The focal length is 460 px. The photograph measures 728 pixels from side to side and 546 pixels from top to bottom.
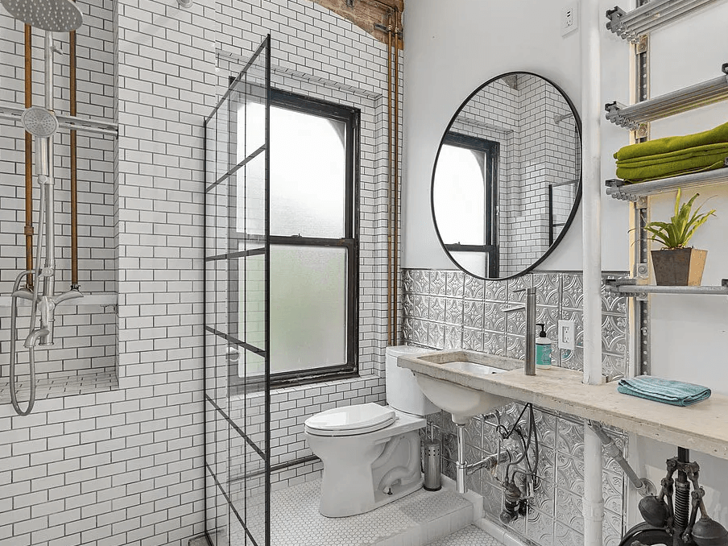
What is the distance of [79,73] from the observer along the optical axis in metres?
2.32

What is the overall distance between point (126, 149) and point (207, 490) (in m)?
1.66

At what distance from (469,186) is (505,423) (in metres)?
1.25

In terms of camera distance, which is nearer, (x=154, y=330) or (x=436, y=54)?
(x=154, y=330)

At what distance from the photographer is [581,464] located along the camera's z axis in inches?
70.4

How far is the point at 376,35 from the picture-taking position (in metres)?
3.02

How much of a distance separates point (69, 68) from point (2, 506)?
1888mm

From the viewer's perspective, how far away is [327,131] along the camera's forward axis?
296 cm

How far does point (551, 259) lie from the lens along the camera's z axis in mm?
1987

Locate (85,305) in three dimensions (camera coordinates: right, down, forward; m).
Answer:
(-1.29, 0.16, 2.28)

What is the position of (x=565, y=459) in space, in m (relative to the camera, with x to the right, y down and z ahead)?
(0.87, 0.80, 1.86)

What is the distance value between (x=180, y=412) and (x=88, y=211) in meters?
1.06

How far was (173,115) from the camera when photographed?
2316 millimetres

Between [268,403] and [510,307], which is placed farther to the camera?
[510,307]

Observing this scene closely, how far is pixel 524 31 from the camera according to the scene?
2.15 meters

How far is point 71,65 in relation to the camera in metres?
2.24

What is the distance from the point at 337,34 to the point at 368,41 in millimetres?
216

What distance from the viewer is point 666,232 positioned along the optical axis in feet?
4.96

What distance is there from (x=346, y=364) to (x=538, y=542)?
1476 mm

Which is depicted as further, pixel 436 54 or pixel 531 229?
pixel 436 54

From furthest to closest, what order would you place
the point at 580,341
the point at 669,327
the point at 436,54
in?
the point at 436,54 → the point at 580,341 → the point at 669,327

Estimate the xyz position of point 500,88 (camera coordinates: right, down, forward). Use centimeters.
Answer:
(69, -92, 226)

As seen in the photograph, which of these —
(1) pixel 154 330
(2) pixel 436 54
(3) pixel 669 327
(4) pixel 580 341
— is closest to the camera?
(3) pixel 669 327
